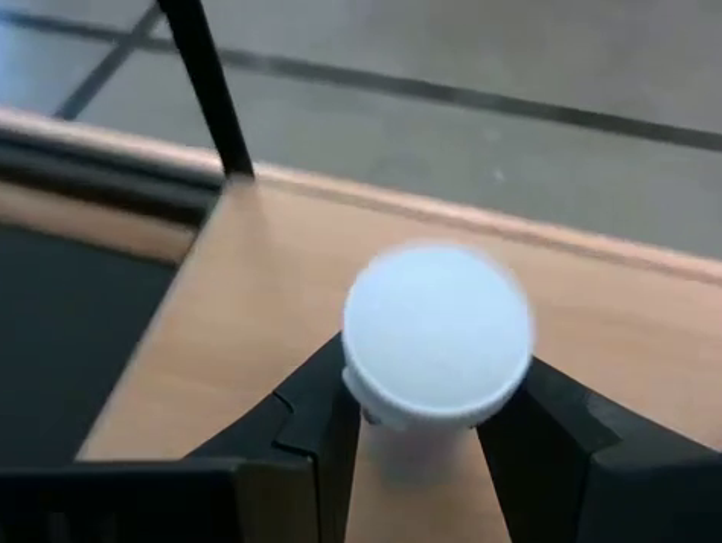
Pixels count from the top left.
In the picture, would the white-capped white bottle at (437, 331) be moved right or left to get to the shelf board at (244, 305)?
left
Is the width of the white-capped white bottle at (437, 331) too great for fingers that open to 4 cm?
nope
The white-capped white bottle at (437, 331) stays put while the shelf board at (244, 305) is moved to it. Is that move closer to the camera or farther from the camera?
closer
